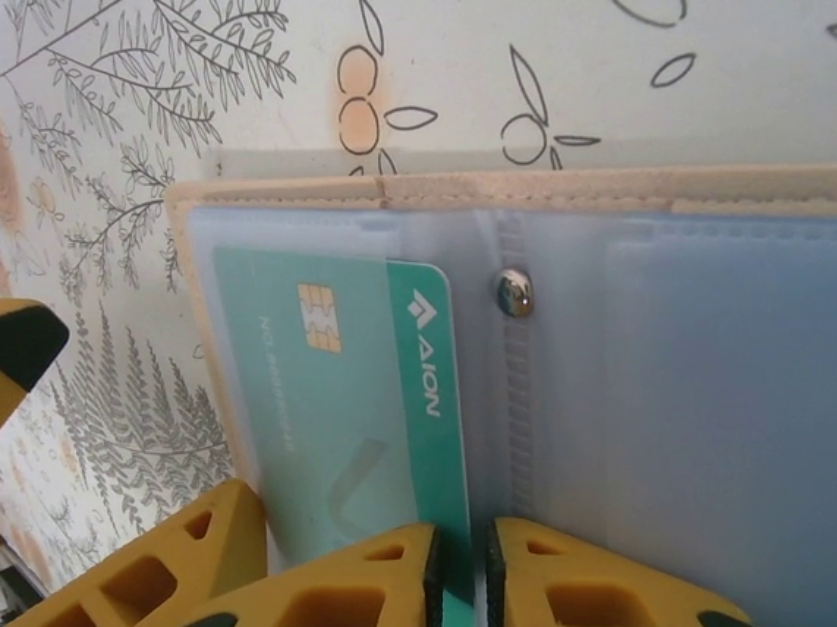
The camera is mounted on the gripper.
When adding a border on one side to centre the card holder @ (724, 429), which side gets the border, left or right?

right

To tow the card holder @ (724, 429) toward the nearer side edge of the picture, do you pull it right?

yes

